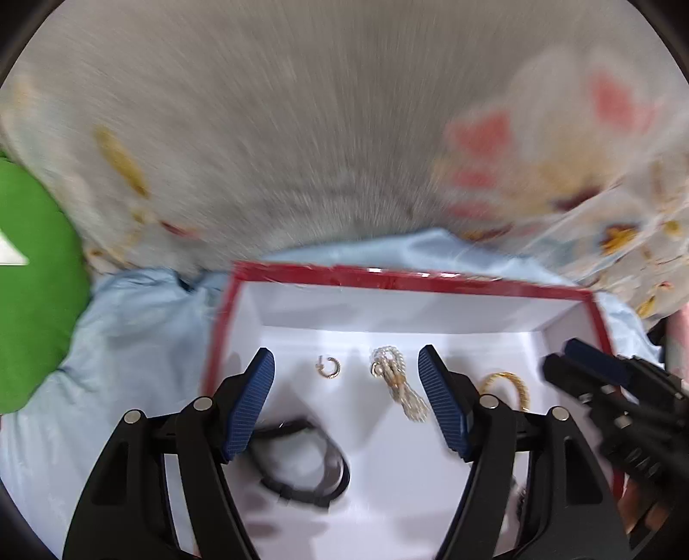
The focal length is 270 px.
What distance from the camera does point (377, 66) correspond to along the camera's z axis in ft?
0.317

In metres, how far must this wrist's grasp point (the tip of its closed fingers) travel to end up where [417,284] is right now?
0.071

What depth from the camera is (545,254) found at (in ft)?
0.752

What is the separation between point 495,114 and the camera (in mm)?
110

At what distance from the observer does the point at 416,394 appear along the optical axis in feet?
0.661

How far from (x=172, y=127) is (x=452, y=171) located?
0.584 ft

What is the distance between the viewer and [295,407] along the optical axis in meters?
0.188

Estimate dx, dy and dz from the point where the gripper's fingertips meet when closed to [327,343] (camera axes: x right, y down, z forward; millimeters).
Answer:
(-14, 19, 91)

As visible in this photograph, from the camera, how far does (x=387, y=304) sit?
7.45 inches

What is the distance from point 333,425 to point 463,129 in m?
0.222

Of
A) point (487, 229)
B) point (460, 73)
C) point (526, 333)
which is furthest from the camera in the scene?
point (526, 333)

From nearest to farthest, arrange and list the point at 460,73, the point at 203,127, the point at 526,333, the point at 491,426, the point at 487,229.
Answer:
the point at 491,426
the point at 460,73
the point at 203,127
the point at 487,229
the point at 526,333

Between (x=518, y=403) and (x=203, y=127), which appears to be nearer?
(x=203, y=127)

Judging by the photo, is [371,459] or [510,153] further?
[371,459]

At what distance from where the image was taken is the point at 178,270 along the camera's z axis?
248 mm

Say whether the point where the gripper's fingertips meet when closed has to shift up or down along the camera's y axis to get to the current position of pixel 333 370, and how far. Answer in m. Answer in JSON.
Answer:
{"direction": "down", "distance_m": 0.040}

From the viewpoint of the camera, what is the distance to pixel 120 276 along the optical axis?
0.761 feet

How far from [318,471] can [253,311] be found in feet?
0.433

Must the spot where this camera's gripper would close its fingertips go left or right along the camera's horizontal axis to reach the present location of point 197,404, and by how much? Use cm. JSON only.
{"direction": "left", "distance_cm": 4.8}

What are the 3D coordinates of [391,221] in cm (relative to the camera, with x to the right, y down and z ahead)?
(3.7, -4.6, 20.2)

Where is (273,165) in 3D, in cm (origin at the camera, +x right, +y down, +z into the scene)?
(-4.4, -7.2, 15.2)

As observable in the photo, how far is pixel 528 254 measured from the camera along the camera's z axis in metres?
0.232

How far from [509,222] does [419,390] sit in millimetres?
161

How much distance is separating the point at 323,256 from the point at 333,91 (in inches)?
5.32

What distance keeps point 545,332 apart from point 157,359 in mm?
400

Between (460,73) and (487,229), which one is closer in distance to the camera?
(460,73)

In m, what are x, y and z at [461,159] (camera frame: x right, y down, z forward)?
(0.074, -0.076, 0.143)
